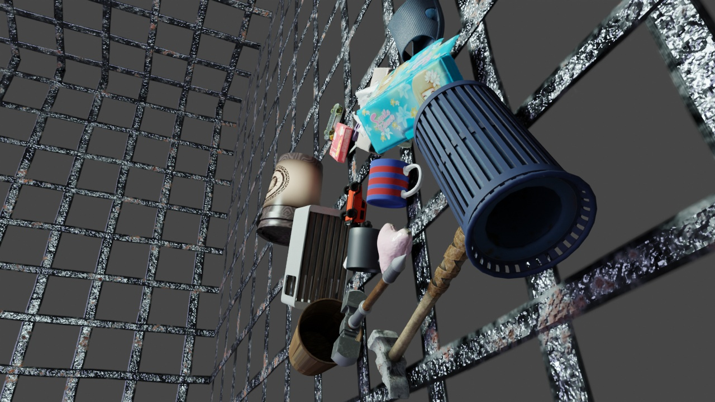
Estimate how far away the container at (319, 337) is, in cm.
107.3
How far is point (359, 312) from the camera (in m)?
0.863
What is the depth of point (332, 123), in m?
1.383
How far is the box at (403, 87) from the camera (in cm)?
88.4
